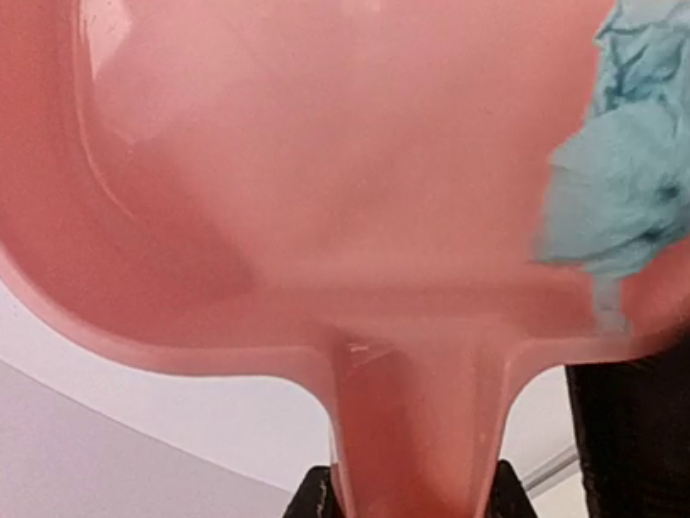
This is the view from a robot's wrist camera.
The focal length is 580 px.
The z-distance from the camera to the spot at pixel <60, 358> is 56.1 centimeters.
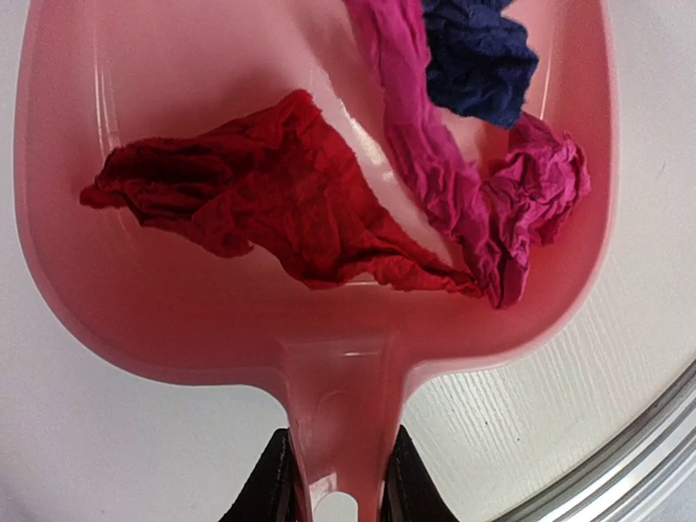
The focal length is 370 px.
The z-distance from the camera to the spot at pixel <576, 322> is 18.1 centimeters.
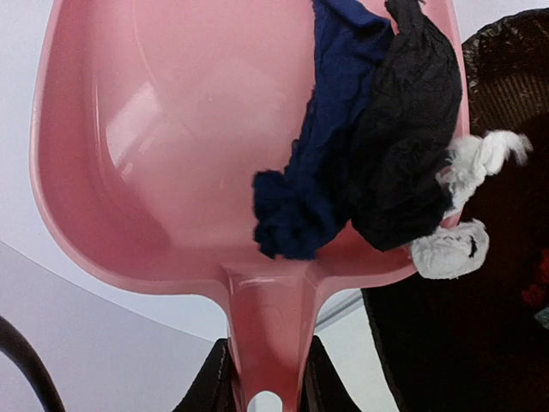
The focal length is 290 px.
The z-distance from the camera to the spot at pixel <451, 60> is 8.1 centimeters.
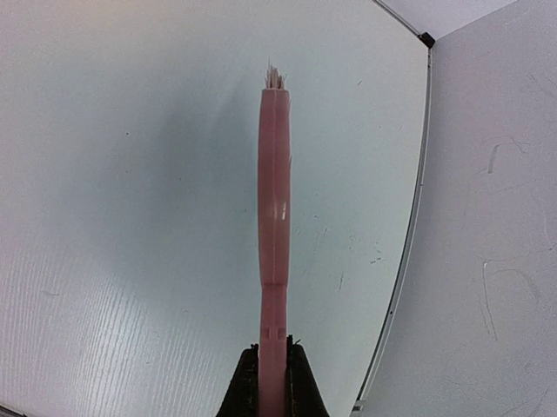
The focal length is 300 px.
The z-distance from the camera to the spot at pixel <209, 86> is 28.5 centimeters.
